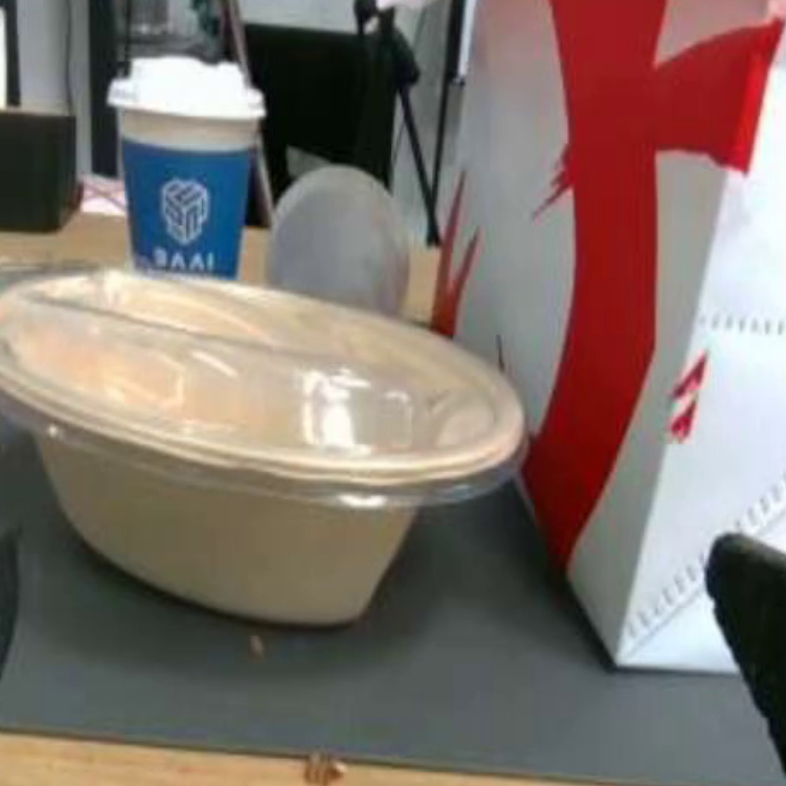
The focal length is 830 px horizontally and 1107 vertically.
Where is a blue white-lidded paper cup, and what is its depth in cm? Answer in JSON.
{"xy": [188, 113], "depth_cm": 44.5}
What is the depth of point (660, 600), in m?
0.280
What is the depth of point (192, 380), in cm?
33.4
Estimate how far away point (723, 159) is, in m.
0.241
